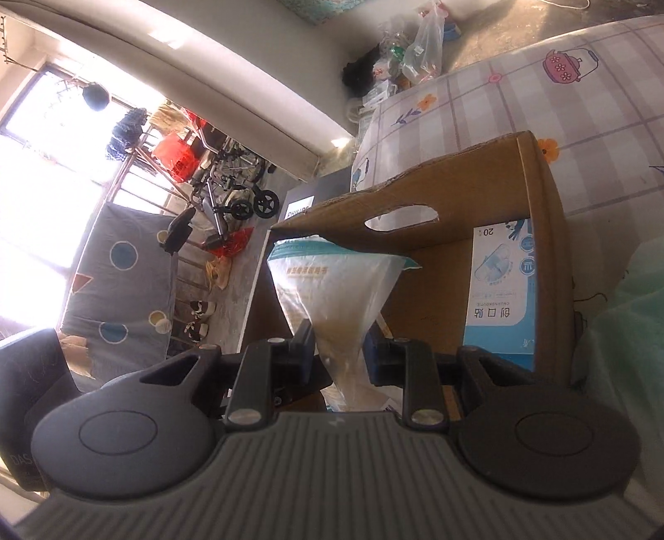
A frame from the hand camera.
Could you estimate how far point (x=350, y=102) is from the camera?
Maybe 1.60m.
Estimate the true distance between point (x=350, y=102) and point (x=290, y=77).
My estimate is 0.38m.
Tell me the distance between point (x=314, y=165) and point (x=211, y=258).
That's roughly 1.27m.
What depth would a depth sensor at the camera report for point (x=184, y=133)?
That's 1.94m.
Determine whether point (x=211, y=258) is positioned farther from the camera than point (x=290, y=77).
yes
